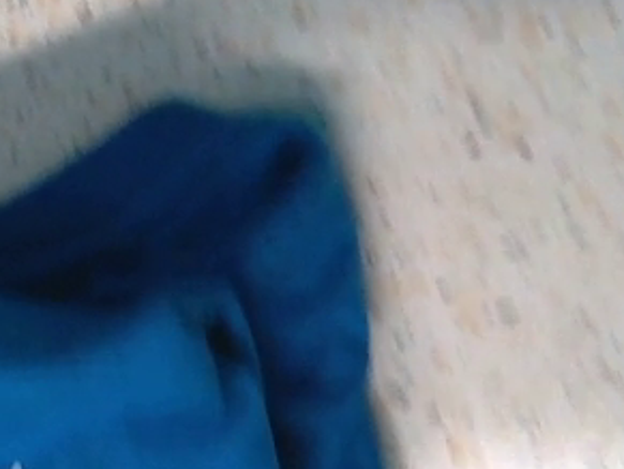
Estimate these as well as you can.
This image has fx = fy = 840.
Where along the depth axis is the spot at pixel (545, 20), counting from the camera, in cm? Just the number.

14.8

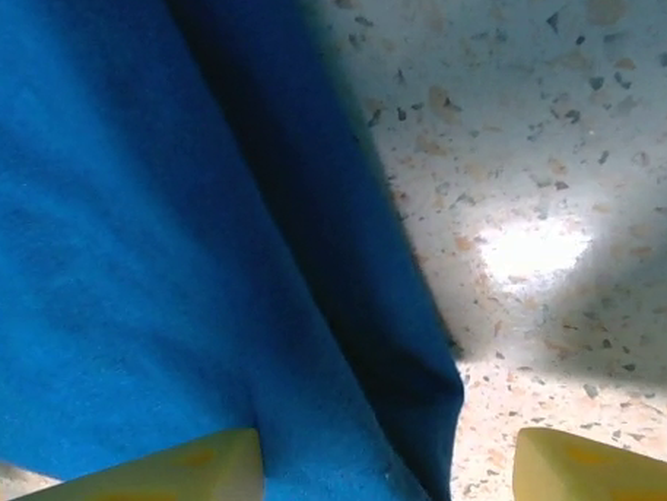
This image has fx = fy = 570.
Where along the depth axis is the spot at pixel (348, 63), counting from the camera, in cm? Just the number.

8.4

